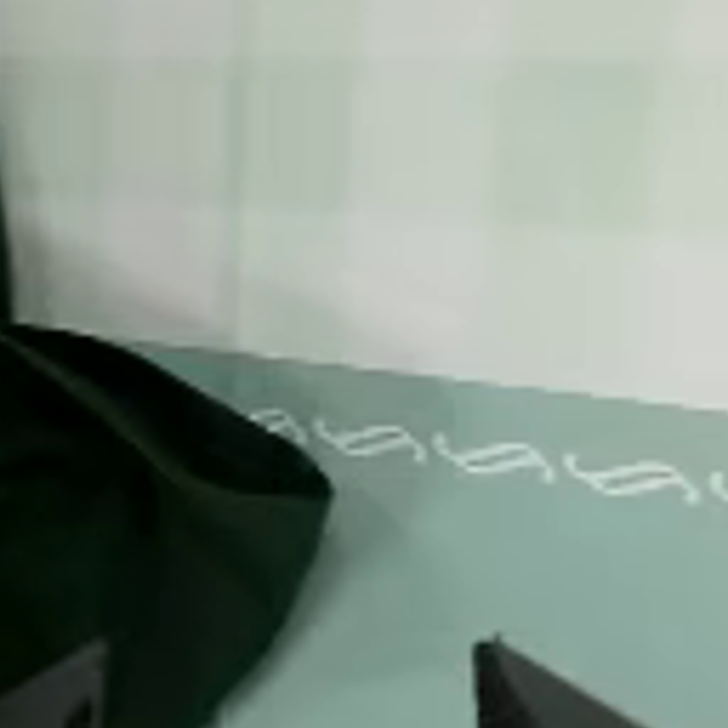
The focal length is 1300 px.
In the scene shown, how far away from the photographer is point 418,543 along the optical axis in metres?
0.344

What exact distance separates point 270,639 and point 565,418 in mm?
105

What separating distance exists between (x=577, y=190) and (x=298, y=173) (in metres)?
0.075

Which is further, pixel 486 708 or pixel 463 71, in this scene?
pixel 463 71

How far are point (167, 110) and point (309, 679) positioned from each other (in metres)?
0.164

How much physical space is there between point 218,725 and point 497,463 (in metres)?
0.117

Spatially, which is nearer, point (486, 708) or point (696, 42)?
point (486, 708)

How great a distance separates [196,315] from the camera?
366 millimetres

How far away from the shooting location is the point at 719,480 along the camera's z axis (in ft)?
1.024

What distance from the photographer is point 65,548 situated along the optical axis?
0.375m

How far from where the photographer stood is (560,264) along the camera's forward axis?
0.323 m

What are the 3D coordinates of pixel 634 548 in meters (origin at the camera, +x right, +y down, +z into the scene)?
(0.066, 0.045, 0.322)

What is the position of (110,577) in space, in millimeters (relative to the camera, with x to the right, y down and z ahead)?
(-73, 62, 371)

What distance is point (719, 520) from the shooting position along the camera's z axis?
0.313m

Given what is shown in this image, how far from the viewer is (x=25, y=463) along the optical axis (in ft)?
1.249

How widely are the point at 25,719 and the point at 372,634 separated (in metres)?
0.202

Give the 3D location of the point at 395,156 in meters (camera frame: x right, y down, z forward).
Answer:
(0.008, -0.053, 0.338)

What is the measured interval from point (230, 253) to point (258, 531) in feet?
0.254

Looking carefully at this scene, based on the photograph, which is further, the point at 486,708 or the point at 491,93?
the point at 491,93

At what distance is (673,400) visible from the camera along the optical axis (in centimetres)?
31.5

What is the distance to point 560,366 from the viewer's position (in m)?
0.325
